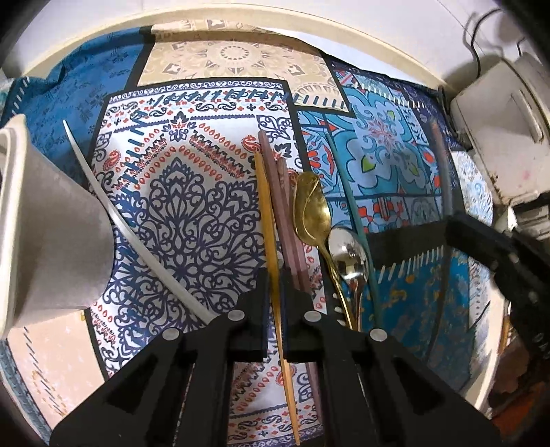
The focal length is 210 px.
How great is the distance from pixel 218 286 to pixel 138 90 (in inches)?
7.17

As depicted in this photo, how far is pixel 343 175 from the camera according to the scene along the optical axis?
163 millimetres

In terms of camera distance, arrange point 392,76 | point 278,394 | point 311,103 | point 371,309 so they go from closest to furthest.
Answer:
point 278,394 < point 371,309 < point 311,103 < point 392,76

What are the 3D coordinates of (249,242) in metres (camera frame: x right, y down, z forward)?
(-0.016, 0.013, 0.132)

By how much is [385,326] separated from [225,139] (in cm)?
19.5

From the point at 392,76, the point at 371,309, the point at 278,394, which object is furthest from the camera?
the point at 392,76

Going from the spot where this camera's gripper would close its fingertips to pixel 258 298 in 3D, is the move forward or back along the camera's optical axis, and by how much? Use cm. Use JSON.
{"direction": "back", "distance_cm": 3.7}

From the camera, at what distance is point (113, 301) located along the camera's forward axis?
0.100 m

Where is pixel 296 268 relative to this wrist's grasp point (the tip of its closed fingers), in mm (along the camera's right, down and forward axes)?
(14, -4, 5)

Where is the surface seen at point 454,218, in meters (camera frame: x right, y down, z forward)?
(0.103, -0.002, 0.089)

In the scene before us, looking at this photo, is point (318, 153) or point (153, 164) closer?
point (153, 164)

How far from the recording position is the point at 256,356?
0.220 ft

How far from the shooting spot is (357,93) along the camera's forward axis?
197 mm

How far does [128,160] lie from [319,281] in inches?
6.40

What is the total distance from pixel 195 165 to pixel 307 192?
7.8 centimetres

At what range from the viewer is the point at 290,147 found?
0.511 feet

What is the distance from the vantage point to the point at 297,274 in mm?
135

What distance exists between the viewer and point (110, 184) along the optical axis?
115mm

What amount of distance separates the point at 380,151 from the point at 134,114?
0.226m

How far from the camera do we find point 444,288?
17.1 cm

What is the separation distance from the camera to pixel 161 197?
0.123 metres

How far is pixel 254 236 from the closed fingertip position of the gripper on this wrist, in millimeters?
29

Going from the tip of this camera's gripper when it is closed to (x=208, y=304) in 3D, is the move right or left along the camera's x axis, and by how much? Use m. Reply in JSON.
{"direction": "left", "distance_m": 0.040}

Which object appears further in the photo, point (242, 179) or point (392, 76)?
point (392, 76)

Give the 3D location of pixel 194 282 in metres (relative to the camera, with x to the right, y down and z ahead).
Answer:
(-0.049, 0.037, 0.118)

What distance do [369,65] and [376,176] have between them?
0.189m

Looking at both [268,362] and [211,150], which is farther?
[211,150]
